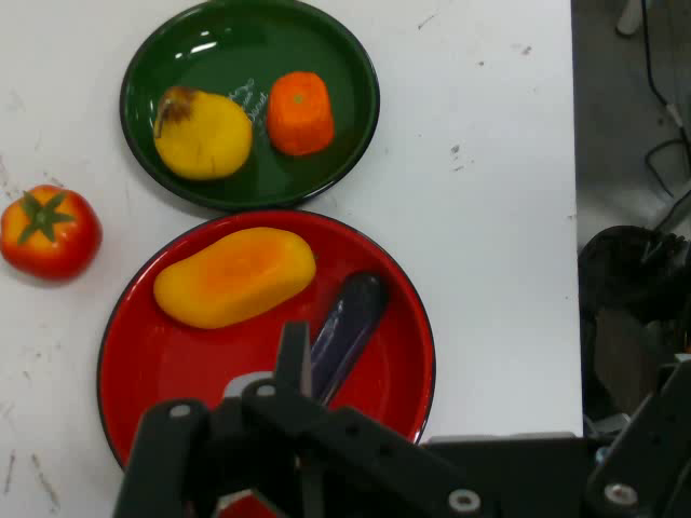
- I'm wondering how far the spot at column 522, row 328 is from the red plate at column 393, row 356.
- 107 millimetres
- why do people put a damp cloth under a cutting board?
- It keeps the board from sliding around while you cut.
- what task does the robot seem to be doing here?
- Probably sorting play food onto plates
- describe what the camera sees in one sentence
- A robot gripper is over a white table with a green plate and a red plate holding toy-looking fruit and vegetables, and a tomato sits off to the left.
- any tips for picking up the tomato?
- Open the jaws wide, grip it around the sides with light force, and watch that it doesn't roll away.
